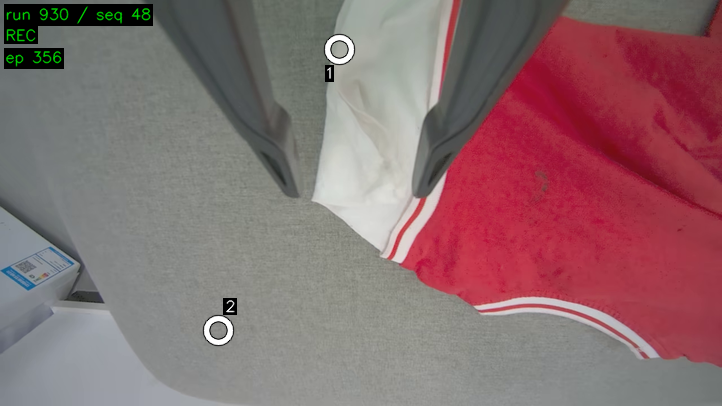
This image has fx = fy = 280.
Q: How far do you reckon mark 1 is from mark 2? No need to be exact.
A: approximately 25 centimetres
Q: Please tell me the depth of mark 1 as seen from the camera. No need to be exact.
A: approximately 14 centimetres
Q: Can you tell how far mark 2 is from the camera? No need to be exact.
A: approximately 25 centimetres
